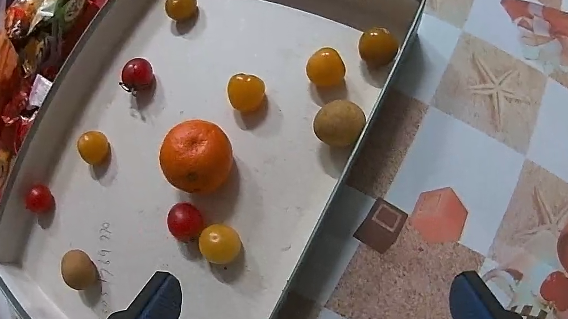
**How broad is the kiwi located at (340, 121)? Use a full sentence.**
From the image, the width of the kiwi located at (340, 121) is estimated at 0.024 metres.

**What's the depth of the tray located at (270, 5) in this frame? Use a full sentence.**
The tray located at (270, 5) lies at roughly 0.216 metres from the camera.

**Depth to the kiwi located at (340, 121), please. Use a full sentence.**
The estimated depth of the kiwi located at (340, 121) from the camera is 0.171 metres.

